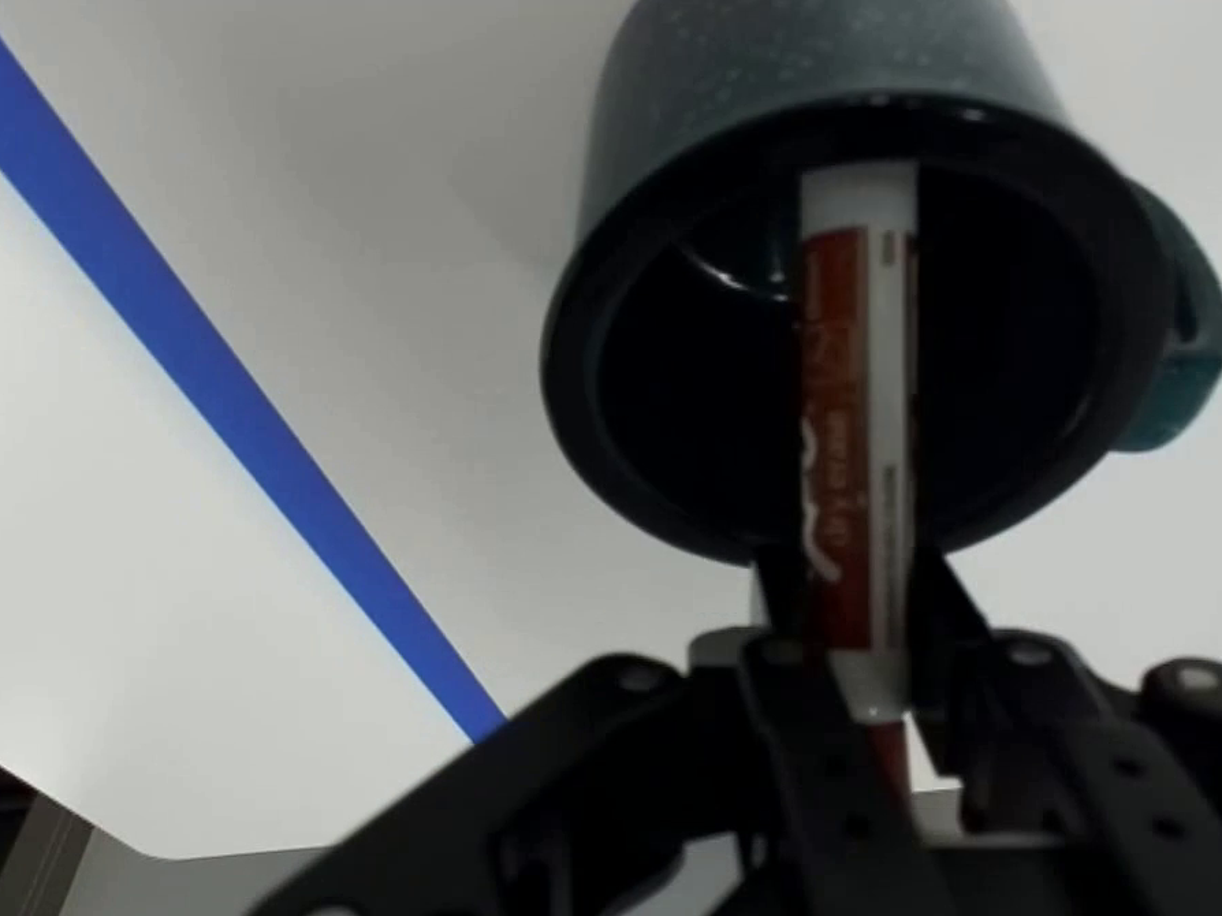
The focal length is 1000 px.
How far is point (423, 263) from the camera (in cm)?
25.9
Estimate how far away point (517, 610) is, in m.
0.374
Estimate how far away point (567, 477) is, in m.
0.319
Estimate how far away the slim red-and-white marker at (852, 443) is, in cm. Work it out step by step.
Actual size ≈ 1.7 cm
Opposite edges: (802, 443), (911, 444)
Size in the image = √((911 - 802)² + (444 - 443)²) = 109 px
Distance from the camera = focal length × actual size / size in the image = 1000 × 1.7 / 109 = 15.6 cm
